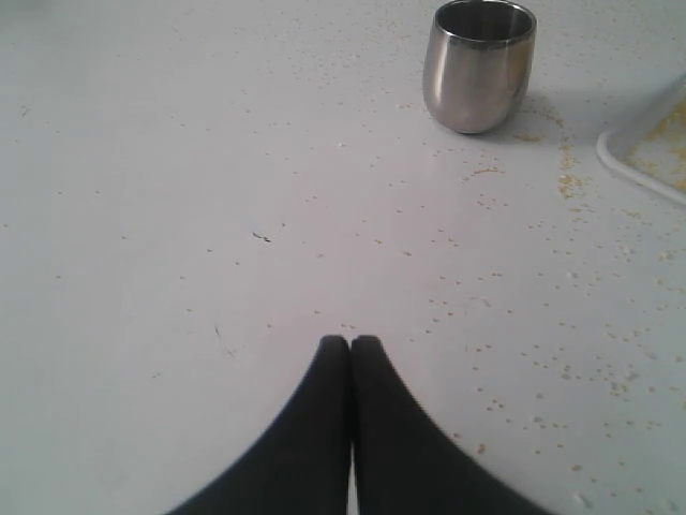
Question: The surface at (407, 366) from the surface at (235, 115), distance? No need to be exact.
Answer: 26 centimetres.

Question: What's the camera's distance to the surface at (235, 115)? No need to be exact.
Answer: 42 centimetres.

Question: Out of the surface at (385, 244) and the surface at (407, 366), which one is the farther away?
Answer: The surface at (385, 244).

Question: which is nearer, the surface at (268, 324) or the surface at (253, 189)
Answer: The surface at (268, 324).

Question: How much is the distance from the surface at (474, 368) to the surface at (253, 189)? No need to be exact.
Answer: 19 centimetres.

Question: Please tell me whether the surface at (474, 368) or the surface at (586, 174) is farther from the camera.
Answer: The surface at (586, 174).

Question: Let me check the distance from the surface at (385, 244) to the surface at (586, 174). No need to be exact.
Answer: 15 centimetres.

